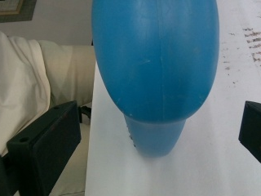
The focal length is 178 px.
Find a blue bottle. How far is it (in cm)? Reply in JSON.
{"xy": [155, 65], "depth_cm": 6.0}
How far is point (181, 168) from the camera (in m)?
0.188
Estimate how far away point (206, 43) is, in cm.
6.2
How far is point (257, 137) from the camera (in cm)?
8.2
